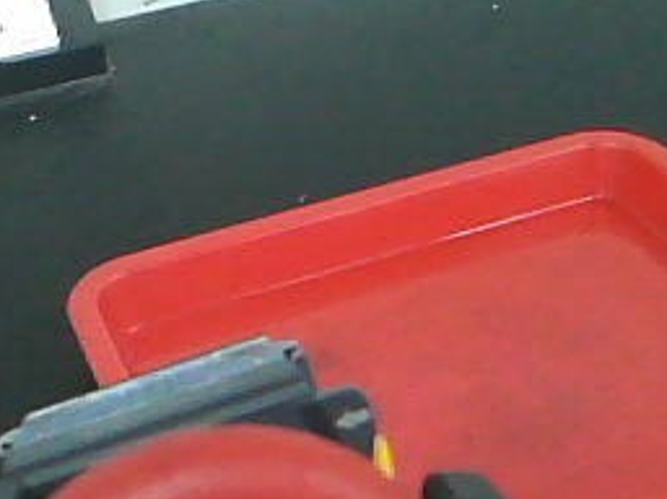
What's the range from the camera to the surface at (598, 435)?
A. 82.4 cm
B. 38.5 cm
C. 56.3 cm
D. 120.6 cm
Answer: C
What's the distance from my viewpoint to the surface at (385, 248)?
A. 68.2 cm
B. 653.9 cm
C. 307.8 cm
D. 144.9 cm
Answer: A
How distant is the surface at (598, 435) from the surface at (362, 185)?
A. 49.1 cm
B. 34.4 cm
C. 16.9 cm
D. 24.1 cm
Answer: D
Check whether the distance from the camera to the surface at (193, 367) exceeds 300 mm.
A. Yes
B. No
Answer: B
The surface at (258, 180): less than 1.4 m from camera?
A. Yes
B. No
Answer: A
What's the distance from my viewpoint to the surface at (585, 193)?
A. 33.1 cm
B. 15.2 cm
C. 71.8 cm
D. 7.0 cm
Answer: C
